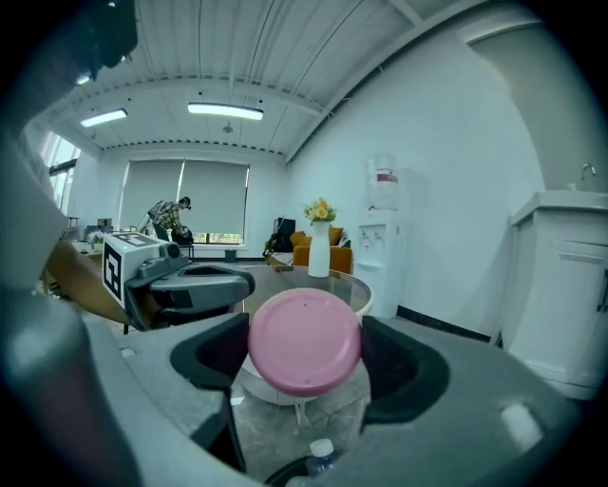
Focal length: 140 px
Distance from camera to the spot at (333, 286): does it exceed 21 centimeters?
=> yes
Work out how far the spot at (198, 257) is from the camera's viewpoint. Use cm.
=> 304.5 centimeters
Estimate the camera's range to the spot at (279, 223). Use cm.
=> 323.9 centimeters
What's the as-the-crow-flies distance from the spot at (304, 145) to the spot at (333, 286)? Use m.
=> 3.503 meters
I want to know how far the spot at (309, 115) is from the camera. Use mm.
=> 2220 millimeters
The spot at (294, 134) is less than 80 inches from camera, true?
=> no
